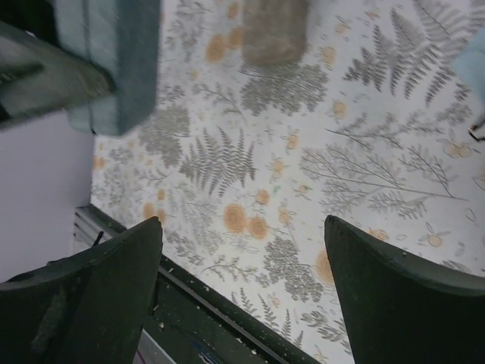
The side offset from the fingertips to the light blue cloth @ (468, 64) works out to 176mm right.
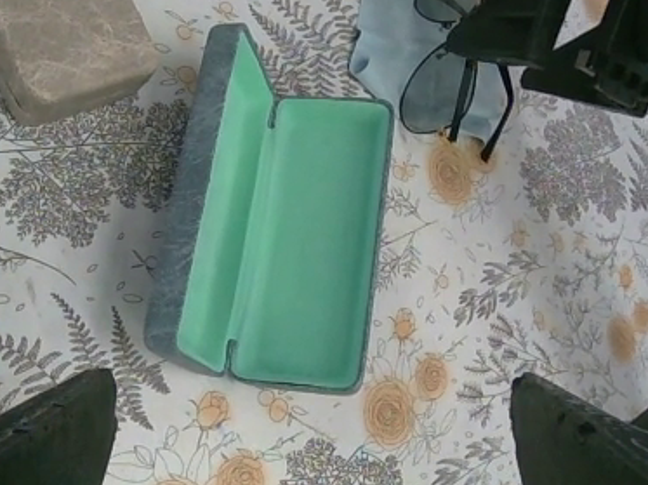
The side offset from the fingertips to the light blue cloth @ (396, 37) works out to 53mm right.
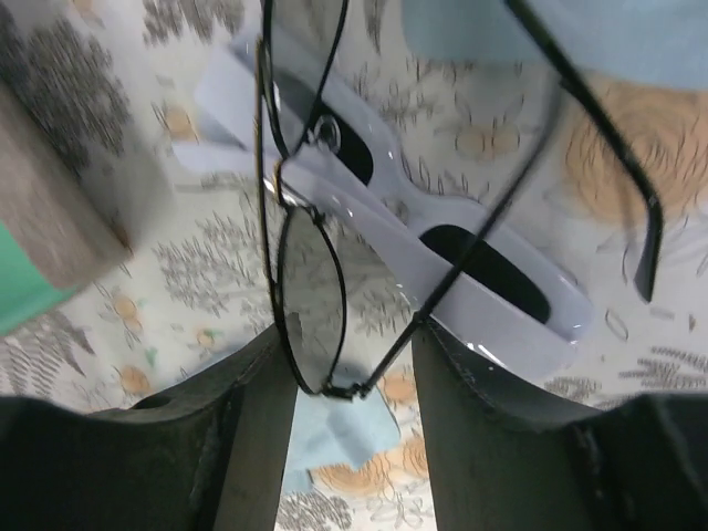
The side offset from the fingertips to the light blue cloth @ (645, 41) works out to 78mm right.
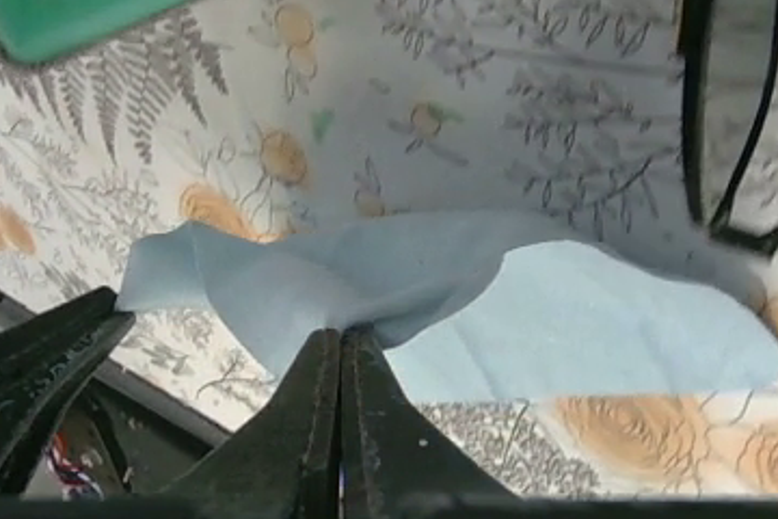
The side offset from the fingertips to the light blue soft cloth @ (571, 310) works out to 54mm right.
